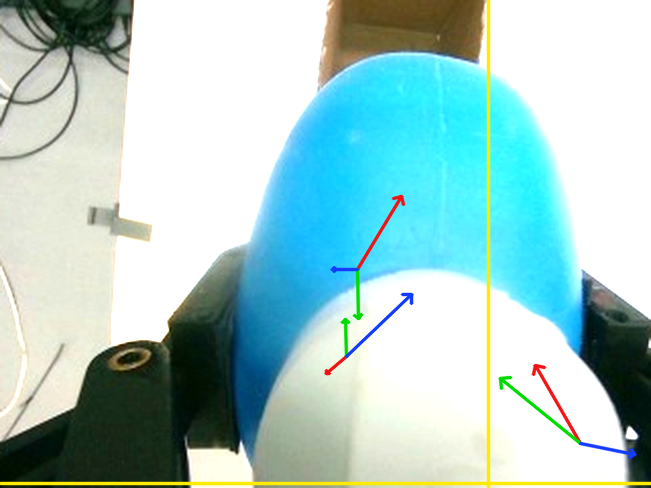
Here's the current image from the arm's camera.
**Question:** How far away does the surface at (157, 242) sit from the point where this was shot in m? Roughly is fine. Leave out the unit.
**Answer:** 0.49

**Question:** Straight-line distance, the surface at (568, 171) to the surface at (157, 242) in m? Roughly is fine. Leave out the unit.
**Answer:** 0.44

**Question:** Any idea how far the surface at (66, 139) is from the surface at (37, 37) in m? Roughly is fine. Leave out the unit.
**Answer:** 0.25

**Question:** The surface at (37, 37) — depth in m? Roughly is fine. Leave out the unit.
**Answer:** 1.11

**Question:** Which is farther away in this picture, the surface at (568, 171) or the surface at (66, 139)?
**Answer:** surface at (66, 139)

